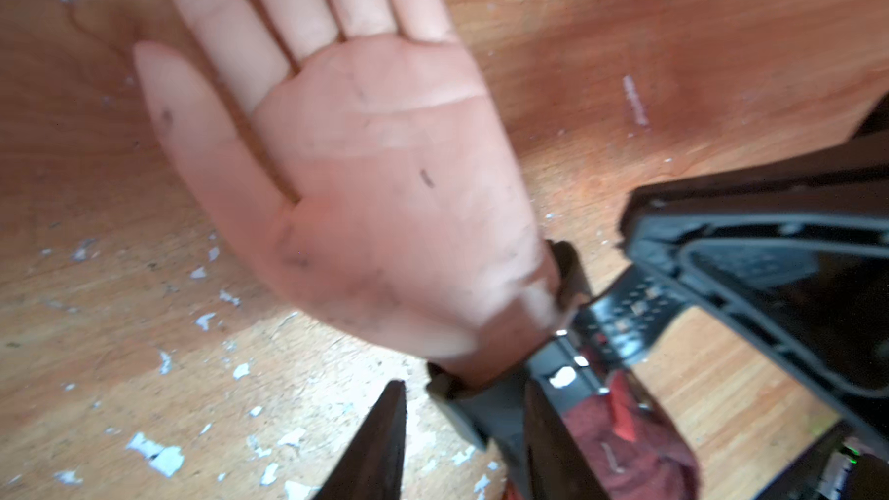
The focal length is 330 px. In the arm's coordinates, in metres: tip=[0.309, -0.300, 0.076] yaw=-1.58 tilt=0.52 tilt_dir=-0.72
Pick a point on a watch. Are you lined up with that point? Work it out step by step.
Watch: pixel (481, 409)
Going straight down, the gripper lands at: (446, 370)
Gap right in the image ≈ 0.008 m
Gap up in the image ≈ -0.010 m
Image right, in the arm's axes = (cos(yaw), sin(yaw)) = (cos(-1.58), sin(-1.58)) = (-0.009, -1.000)
Image up, in the arm's axes = (-sin(yaw), cos(yaw)) = (1.000, -0.009)
Move = gap right × image right + gap up × image up = 0.008 × (-0.009, -1.000) + (-0.010) × (1.000, -0.009) = (-0.010, -0.008) m
New position = tip + move = (0.309, -0.300) + (-0.010, -0.008) = (0.299, -0.308) m
Distance to move = √((-0.010)² + (-0.008)²) = 0.013 m
Lined up (within 0.02 m)? 0.013 < 0.02, so yes
